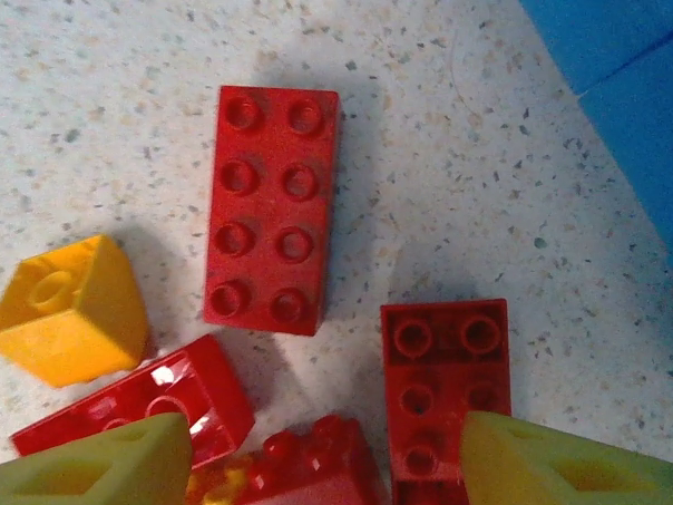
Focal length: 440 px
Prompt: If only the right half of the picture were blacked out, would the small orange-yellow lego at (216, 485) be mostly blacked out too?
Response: no

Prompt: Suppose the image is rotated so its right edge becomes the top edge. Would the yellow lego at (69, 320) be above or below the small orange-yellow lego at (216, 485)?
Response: below

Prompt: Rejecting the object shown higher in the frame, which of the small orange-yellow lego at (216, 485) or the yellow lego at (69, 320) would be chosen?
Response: the small orange-yellow lego

